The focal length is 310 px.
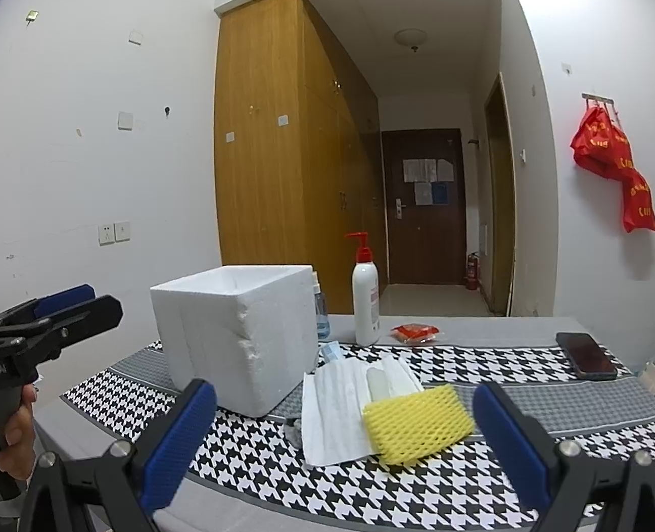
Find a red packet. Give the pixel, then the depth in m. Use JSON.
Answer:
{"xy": [417, 333], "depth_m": 0.519}

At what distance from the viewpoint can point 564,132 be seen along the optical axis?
101.6 cm

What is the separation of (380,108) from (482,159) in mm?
1615

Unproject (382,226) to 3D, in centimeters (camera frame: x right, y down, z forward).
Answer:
(68.3, -50.6, 383.3)

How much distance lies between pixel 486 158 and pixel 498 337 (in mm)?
2827

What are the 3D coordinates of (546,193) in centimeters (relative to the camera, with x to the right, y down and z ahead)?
(108.7, -39.4, 124.2)

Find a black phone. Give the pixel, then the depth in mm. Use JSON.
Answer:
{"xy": [586, 356], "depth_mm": 352}

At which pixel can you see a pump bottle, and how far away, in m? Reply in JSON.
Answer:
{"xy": [365, 303], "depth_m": 0.526}

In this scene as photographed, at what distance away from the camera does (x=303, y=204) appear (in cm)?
163.4

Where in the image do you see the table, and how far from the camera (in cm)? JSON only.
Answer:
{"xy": [596, 404], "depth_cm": 25.4}

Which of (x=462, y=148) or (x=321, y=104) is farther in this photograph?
(x=462, y=148)

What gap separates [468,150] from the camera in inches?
137.27

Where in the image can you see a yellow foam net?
(417, 429)

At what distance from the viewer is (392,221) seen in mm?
4006

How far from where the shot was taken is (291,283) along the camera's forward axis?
0.408 meters

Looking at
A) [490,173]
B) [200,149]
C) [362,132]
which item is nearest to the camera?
[200,149]

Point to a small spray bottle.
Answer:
[321, 313]

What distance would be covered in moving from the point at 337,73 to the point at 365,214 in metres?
1.374

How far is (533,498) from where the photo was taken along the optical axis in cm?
4.9

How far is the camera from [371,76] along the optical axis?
3101 mm

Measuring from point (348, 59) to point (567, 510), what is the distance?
3.160 metres

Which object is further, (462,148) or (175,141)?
(462,148)

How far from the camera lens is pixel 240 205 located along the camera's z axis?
1.766 meters
